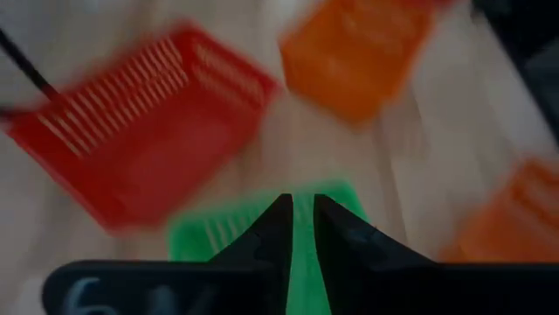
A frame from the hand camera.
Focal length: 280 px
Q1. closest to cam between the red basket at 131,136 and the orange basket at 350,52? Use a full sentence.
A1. Of the red basket at 131,136 and the orange basket at 350,52, the shallower in depth is the red basket.

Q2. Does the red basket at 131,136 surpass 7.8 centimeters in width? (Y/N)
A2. Y.

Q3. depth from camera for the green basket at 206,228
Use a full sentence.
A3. The range from the camera to the green basket at 206,228 is 21.3 centimeters.

